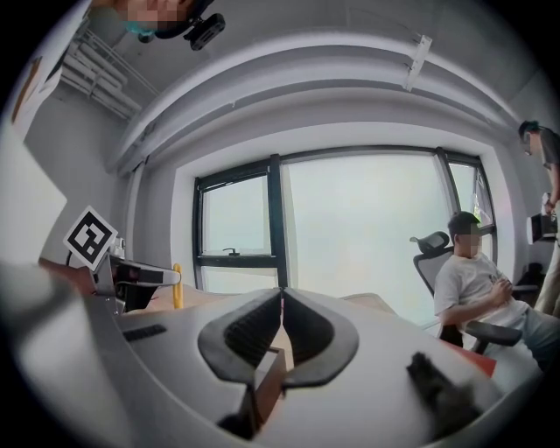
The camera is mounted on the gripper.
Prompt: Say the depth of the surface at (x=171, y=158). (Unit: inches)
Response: 44in.

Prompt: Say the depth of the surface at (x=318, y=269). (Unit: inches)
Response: 40in.

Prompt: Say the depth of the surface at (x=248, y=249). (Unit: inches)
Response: 46in.

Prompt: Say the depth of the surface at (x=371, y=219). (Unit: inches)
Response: 37in.

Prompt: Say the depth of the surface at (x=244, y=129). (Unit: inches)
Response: 35in.

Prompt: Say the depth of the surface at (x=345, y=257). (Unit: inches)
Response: 38in.

